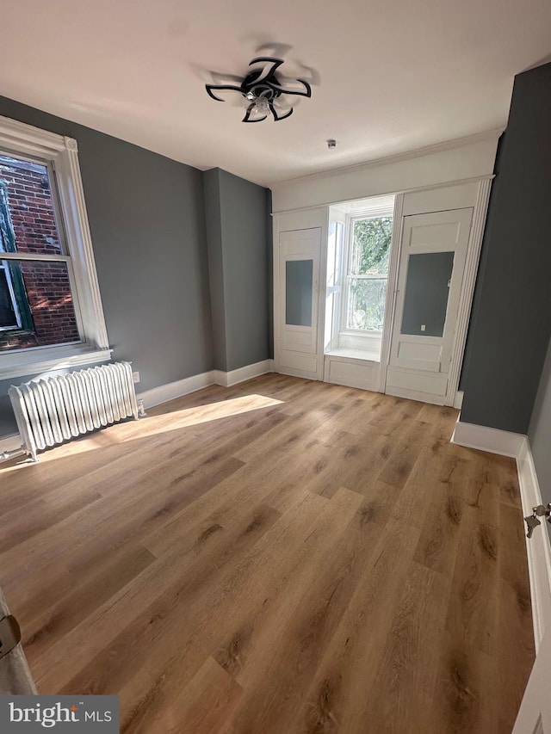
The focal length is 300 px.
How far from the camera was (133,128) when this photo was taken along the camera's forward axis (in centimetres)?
262

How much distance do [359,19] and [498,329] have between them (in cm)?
208

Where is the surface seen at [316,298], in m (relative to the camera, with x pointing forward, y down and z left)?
(4.12, -0.94, -0.56)

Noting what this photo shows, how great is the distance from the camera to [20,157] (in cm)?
242

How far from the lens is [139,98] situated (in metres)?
2.18

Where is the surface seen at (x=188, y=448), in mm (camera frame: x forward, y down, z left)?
(2580, 700, 747)

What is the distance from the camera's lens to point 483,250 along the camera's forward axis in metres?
2.96

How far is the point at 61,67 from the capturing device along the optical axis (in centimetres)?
187

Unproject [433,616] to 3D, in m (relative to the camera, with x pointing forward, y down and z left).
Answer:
(1.27, 1.05, -0.66)

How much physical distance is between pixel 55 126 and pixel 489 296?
366 centimetres

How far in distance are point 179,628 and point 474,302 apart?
3.53 meters

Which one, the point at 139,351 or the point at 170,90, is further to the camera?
the point at 139,351

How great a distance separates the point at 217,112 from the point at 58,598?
3226mm

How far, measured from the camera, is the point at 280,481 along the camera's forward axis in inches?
84.0

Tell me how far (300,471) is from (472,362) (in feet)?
5.29

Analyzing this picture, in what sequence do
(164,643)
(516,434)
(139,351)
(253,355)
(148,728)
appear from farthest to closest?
(253,355) → (139,351) → (516,434) → (164,643) → (148,728)

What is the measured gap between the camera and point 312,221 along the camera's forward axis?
12.9ft

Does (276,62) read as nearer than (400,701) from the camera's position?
No

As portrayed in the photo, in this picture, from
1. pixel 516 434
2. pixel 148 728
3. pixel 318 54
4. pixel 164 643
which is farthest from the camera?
pixel 516 434

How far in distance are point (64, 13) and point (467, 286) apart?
139 inches

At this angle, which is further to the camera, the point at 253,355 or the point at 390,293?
the point at 253,355

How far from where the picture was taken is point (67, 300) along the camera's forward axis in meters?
2.81

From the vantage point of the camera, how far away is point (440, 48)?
5.74 ft
